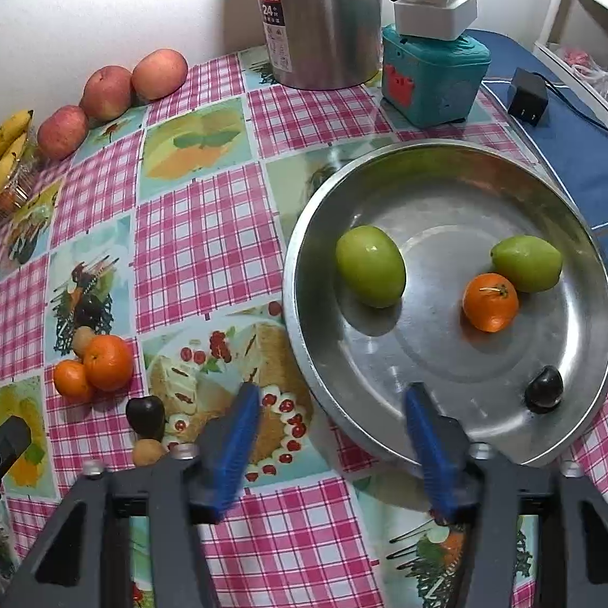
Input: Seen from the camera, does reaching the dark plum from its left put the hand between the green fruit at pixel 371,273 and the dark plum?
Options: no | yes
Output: yes
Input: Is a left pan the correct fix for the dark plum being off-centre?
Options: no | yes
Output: no
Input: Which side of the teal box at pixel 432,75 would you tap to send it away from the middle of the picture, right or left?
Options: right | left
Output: left
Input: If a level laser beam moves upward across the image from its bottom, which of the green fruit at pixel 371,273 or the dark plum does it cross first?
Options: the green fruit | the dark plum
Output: the dark plum
